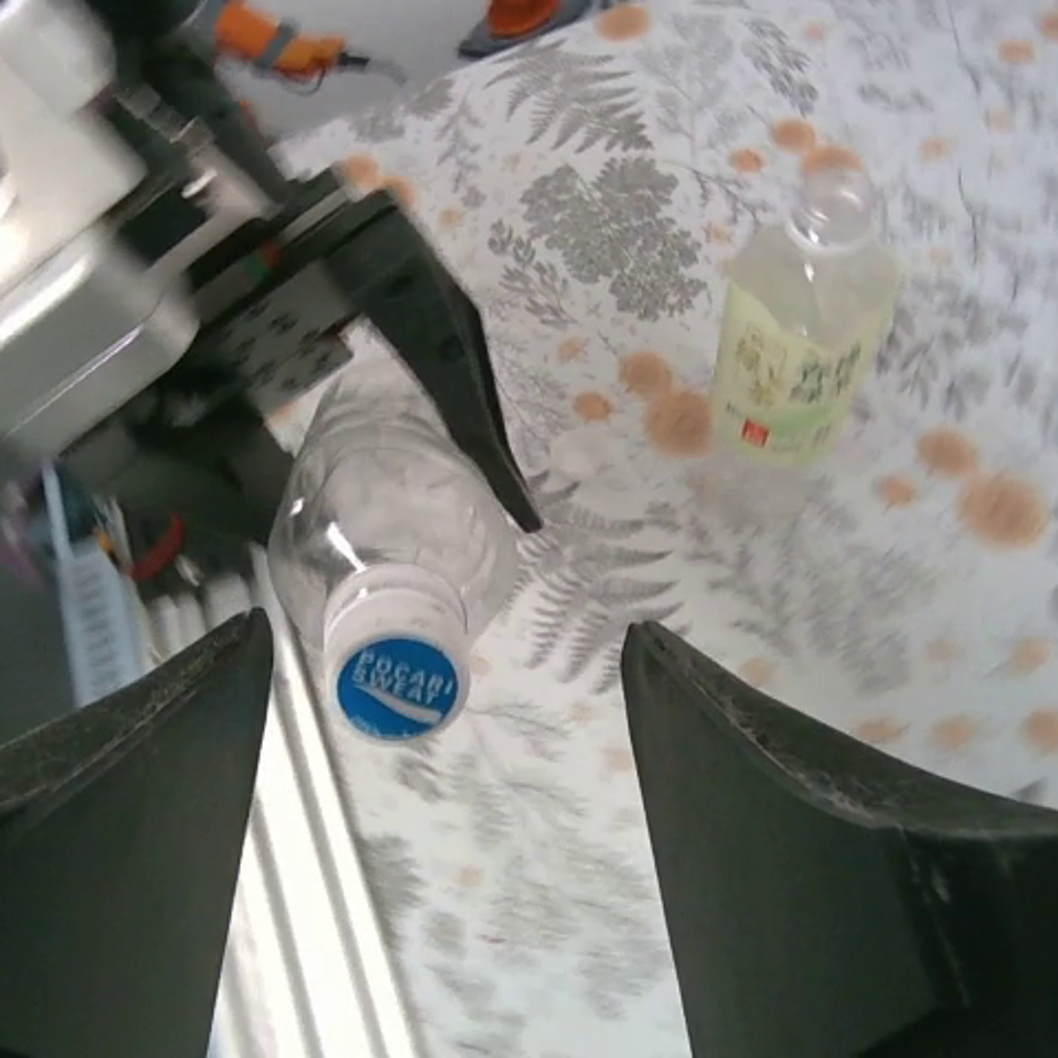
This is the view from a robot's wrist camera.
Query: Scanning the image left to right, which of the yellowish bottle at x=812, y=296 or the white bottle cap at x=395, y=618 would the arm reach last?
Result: the yellowish bottle
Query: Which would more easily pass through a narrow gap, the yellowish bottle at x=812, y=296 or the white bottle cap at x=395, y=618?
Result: the white bottle cap
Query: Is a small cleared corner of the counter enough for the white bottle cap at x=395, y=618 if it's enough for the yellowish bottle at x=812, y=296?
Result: yes
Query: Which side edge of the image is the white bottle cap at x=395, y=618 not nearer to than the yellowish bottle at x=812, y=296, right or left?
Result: right
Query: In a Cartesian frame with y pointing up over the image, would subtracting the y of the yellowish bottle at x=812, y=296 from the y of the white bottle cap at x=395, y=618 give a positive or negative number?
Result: negative
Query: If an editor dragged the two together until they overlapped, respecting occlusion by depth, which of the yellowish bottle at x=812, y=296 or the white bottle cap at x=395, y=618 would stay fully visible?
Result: the white bottle cap
